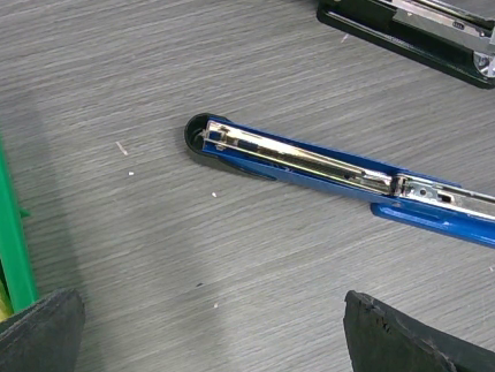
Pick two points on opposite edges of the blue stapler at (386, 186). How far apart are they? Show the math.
Actual size ≈ 3.6 cm
Opposite edges: (378, 216), (392, 165)
Size in pixels = sqrt((392 - 378)^2 + (216 - 165)^2) = 53 px
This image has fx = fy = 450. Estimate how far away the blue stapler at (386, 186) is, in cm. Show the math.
Distance = focal length * actual size / size in pixels = 450 * 3.6 / 53 = 30.6 cm
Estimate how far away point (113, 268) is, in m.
0.29
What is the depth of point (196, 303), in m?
0.29
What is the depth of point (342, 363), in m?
0.30
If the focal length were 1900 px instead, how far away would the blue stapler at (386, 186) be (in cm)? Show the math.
Distance = focal length * actual size / size in pixels = 1900 * 3.6 / 53 = 129.1 cm
